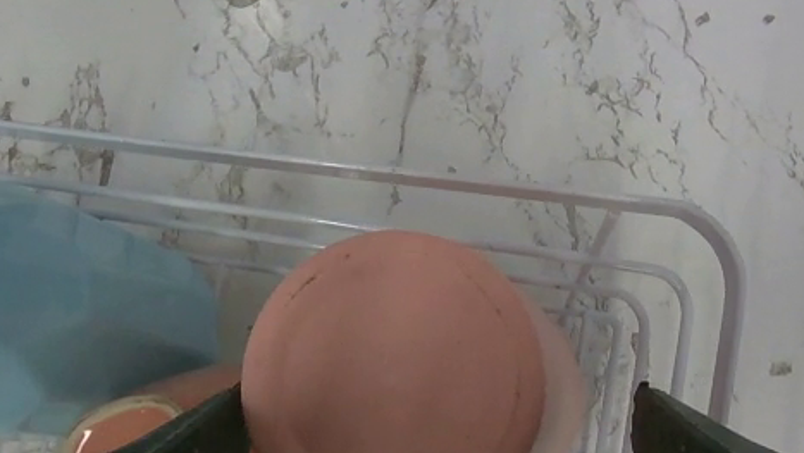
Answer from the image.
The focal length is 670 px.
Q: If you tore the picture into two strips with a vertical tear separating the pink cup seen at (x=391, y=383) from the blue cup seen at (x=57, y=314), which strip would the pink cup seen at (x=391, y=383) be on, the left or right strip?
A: Right
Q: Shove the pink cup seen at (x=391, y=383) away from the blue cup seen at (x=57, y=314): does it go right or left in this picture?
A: Right
